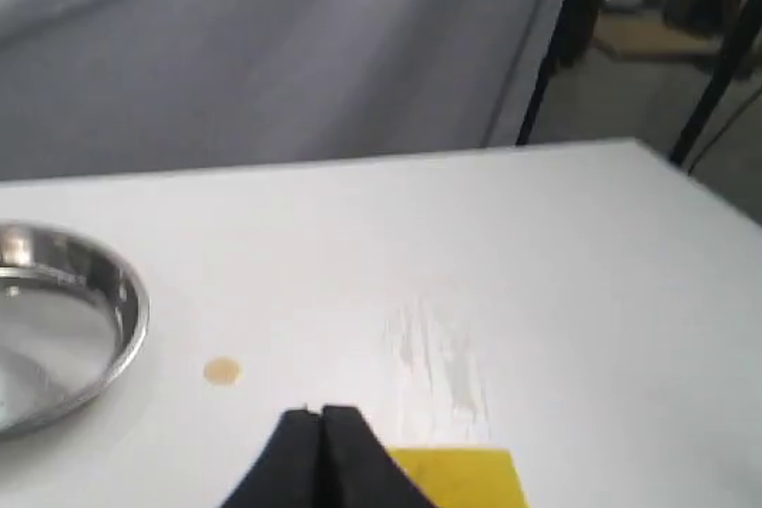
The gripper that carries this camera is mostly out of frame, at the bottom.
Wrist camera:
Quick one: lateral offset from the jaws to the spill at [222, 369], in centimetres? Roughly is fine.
7 left
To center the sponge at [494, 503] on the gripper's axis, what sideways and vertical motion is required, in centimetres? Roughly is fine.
10 right, 18 down
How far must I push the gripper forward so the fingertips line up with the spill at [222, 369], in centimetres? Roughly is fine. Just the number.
39
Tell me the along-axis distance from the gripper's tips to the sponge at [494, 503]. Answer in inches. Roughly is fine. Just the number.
9
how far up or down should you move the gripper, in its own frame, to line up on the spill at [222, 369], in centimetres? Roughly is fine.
17 down
